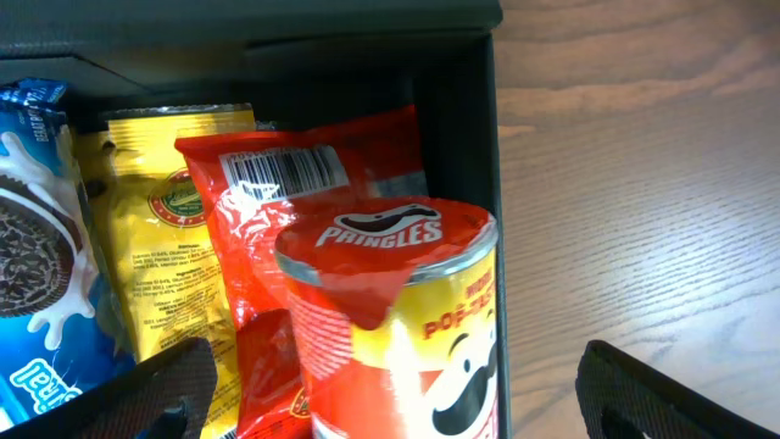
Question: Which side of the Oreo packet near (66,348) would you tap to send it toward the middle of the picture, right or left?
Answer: Left

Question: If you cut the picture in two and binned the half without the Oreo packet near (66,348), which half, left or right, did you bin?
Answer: Right

